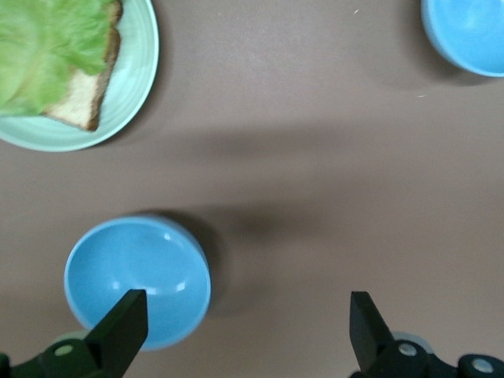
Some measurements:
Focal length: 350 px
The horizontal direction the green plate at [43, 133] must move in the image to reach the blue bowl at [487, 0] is right.
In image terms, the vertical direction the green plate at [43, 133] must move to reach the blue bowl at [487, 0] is up.
